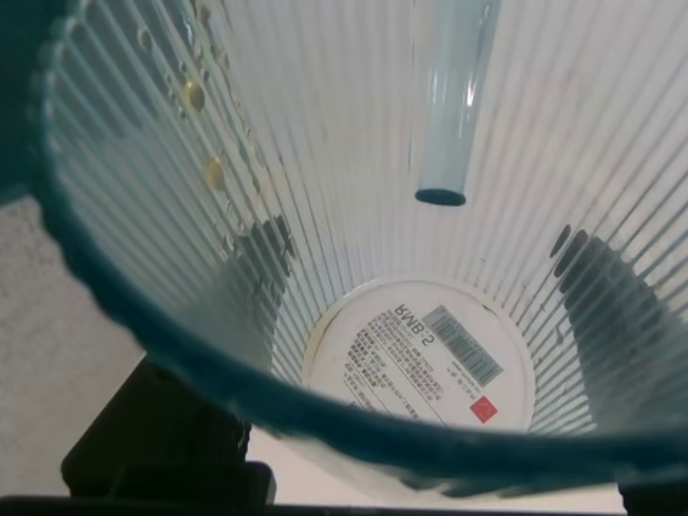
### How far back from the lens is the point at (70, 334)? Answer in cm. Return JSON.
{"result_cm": 30.4}

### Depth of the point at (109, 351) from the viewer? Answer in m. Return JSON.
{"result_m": 0.352}

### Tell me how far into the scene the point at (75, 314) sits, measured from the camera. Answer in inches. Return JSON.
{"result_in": 11.8}

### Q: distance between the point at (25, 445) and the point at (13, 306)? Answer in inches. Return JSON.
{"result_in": 4.1}

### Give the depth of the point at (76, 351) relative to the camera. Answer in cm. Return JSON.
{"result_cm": 31.4}

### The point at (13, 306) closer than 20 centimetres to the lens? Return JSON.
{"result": false}

